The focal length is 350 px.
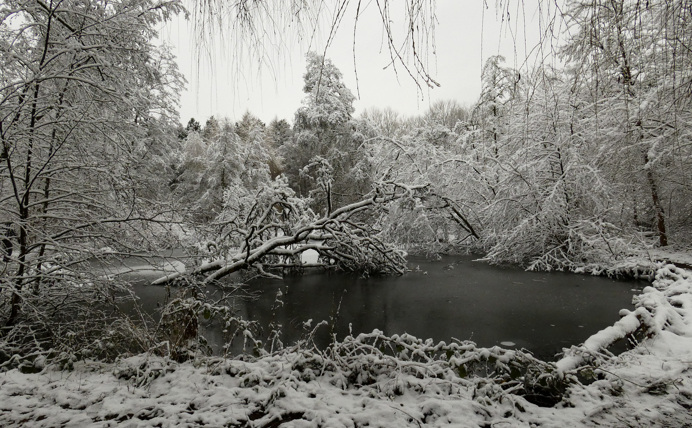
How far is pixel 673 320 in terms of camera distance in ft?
14.0

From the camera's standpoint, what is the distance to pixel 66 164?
165 inches

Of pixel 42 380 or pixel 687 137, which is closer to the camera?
pixel 42 380

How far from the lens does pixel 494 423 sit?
7.93ft

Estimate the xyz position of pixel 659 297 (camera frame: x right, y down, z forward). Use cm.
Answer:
(452, 120, 502)

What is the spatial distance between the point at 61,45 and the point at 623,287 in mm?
10526

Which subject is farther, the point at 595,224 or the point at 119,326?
the point at 595,224

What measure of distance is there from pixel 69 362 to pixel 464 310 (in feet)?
18.4

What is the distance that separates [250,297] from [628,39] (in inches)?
278

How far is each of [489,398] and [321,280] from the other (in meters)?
6.69

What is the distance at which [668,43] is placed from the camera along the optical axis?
2.22m

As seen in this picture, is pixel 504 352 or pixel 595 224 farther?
pixel 595 224

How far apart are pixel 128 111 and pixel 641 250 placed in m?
11.1

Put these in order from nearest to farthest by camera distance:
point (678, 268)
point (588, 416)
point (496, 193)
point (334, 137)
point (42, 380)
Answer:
point (588, 416) → point (42, 380) → point (678, 268) → point (496, 193) → point (334, 137)

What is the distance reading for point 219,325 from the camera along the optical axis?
5812 mm

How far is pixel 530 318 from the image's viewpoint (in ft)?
18.9

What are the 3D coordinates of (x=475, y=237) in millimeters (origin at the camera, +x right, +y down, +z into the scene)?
(4517, 822, 12133)

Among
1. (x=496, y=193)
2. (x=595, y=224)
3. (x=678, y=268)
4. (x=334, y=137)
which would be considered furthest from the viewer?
(x=334, y=137)

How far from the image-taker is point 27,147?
3.94 m

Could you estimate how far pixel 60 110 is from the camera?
164 inches

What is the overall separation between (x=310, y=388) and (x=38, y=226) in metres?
3.86

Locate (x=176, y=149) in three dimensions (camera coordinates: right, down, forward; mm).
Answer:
(-8847, -3380, 18156)

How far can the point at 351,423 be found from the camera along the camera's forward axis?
2.46 metres
